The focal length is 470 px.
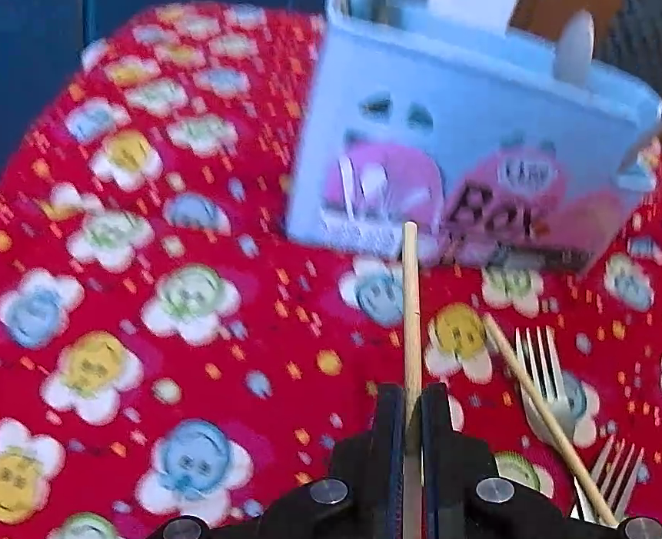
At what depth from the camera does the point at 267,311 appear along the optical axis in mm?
204

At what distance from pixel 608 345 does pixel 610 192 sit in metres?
0.082

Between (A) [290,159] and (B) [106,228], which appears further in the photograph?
(A) [290,159]

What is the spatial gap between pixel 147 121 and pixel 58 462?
0.685ft

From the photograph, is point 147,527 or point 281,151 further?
point 281,151

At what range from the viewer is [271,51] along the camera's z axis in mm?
381

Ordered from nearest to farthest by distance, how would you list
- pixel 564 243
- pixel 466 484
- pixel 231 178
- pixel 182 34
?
pixel 466 484, pixel 564 243, pixel 231 178, pixel 182 34

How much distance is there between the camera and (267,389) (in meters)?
0.180

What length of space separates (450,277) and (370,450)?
155mm

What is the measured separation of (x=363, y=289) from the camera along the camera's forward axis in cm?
21.8

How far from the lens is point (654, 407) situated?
0.631 ft

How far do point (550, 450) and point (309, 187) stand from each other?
0.158 metres

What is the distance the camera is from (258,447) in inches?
6.43

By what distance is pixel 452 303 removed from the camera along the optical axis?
22.3 centimetres

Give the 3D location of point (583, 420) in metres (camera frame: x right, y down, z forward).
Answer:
(0.112, 0.069, 0.186)

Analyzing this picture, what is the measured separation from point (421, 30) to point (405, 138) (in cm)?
6.8

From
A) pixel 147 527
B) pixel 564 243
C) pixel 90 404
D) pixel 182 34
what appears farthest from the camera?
pixel 182 34

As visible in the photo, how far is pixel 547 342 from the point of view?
21.3 cm

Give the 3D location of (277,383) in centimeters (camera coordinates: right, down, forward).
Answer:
(-2.2, 4.4, 18.2)

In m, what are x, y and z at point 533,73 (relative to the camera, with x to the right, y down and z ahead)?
(0.105, -0.106, 0.222)

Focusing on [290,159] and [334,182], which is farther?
[290,159]

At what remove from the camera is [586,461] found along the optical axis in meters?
0.171
